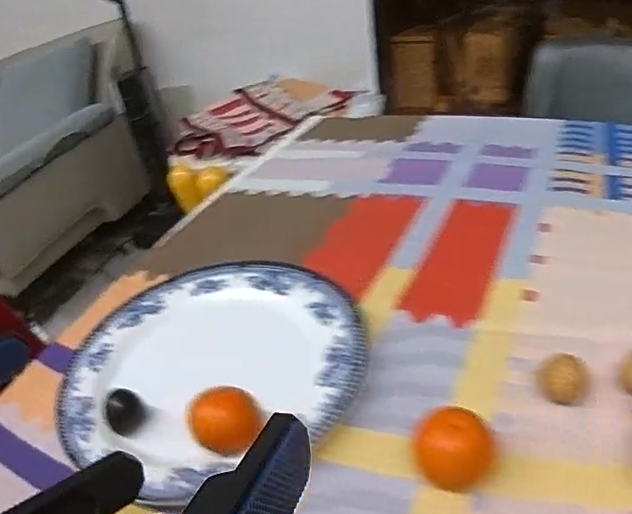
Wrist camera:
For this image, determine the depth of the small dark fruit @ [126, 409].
12.1 inches
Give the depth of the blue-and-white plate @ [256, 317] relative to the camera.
15.3 inches
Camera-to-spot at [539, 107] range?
27.3 inches
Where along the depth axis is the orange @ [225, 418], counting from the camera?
10.7 inches
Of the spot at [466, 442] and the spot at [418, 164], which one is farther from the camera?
The spot at [418, 164]
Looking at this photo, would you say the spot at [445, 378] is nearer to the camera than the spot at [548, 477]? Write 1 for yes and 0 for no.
0
